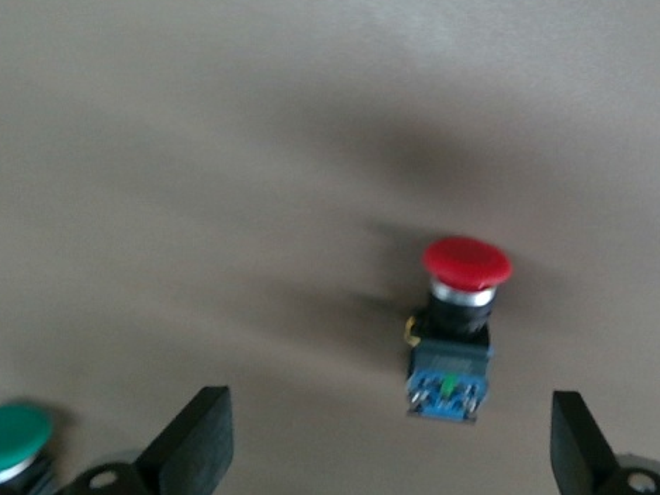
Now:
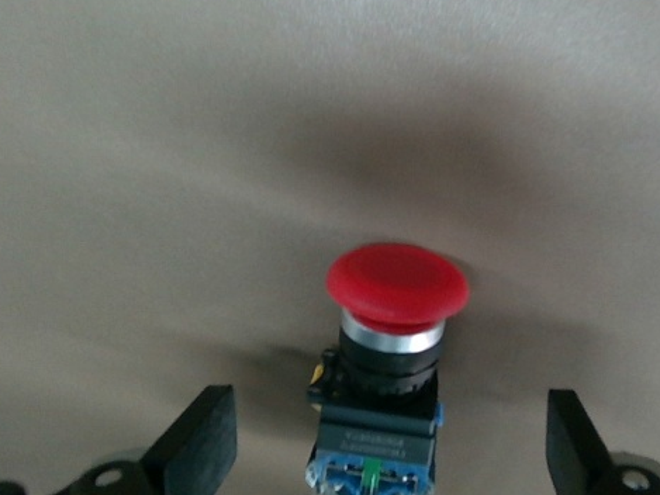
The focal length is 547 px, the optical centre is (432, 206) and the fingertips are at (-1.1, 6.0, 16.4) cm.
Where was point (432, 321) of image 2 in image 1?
[489, 285]
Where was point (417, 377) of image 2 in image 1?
[479, 321]
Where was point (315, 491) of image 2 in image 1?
[410, 398]
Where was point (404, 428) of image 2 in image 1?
[471, 354]
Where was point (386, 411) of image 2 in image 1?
[460, 343]
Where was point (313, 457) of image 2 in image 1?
[410, 374]
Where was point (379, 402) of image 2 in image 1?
[455, 337]
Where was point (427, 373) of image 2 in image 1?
[485, 318]
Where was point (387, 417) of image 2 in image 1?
[460, 347]
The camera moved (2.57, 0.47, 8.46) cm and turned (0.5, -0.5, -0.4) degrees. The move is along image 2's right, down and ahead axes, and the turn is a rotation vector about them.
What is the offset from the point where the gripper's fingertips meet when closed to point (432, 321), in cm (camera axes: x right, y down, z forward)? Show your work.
In image 1: (489, 285)
Lens distortion: small
With the camera's turn undone = (489, 285) rotated by (-0.5, 0.5, 0.4) degrees = (493, 290)
Parallax in x = 493 − 432 = 61 px
Pixels from centre = 493 − 432 = 61 px
Depth = (focal length × move right − pixels from centre × move ahead) ÷ parallax = (547 × 2.57 − 61 × 8.46) ÷ 61 = (1405.79 − 516.06) ÷ 61 = 889.73 ÷ 61 = 14.6 cm
Right of the camera = (x − centre x) × depth ÷ focal length = (432 − 432) × 14.6 ÷ 547 = 0.0 cm
Down from the camera = (y − centre y) × depth ÷ focal length = (321 − 206) × 14.6 ÷ 547 = 3.1 cm
Offset = (right, down, depth) − fingertips = (0.0, 3.1, 14.6) − (-1.1, 6.0, 16.4) = (1.1, -2.9, -1.8) cm
Between the fingers? no
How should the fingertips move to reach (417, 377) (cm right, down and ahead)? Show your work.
In image 1: (479, 321)
Lens distortion: small
With the camera's turn undone = (479, 321) rotated by (-0.5, 0.5, 0.4) degrees = (483, 326)
Parallax in x = 483 − 417 = 66 px
Pixels from centre = 483 − 432 = 51 px
Depth = (focal length × move right − pixels from centre × move ahead) ÷ parallax = (547 × 2.57 − 51 × 8.46) ÷ 66 = (1405.79 − 431.46) ÷ 66 = 974.33 ÷ 66 = 14.8 cm
Right of the camera = (x − centre x) × depth ÷ focal length = (417 − 432) × 14.8 ÷ 547 = -0.4 cm
Down from the camera = (y − centre y) × depth ÷ focal length = (377 − 206) × 14.8 ÷ 547 = 4.6 cm
Offset = (right, down, depth) − fingertips = (-0.4, 4.6, 14.8) − (-1.1, 6.0, 16.4) = (0.7, -1.4, -1.6) cm
Between the fingers? maybe
